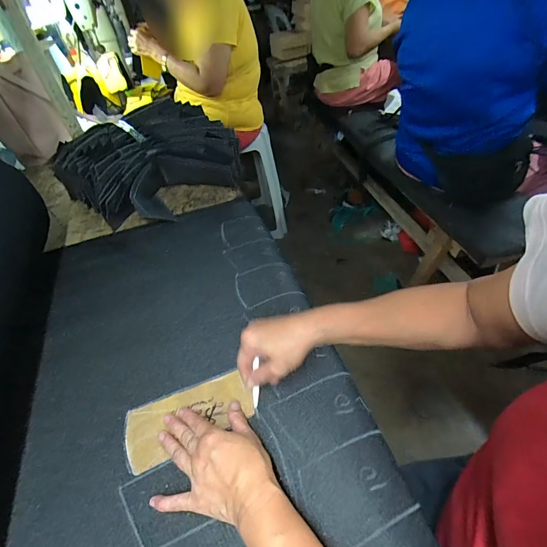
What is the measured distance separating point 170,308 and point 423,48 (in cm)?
88.8

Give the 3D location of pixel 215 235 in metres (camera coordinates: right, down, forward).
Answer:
(-0.114, -0.075, 0.620)

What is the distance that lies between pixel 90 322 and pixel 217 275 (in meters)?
0.21

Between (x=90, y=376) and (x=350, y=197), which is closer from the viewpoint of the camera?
(x=90, y=376)

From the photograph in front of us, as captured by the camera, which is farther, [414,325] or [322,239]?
[322,239]

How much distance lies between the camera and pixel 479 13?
72.6cm

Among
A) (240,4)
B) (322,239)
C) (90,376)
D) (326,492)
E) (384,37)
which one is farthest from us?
(322,239)

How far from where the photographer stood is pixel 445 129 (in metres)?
0.81

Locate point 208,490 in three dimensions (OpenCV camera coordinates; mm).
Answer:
(-63, 212, 311)

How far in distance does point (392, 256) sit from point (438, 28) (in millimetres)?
1005

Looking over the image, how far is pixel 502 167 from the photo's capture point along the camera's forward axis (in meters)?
0.86

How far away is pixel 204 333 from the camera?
18.60 inches

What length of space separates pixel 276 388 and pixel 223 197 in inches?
18.44

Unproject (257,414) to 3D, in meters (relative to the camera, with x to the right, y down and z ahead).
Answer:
(-0.020, 0.171, 0.385)

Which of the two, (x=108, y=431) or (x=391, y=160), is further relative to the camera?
(x=391, y=160)

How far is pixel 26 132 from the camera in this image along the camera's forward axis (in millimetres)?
868

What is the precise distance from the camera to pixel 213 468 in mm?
316

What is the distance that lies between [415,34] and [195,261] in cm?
78.4

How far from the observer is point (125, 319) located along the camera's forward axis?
505 millimetres

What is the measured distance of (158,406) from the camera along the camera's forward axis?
40.1 cm

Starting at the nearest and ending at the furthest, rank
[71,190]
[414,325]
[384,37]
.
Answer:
[414,325], [71,190], [384,37]

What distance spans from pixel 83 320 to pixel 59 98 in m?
0.71

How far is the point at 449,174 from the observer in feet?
2.96
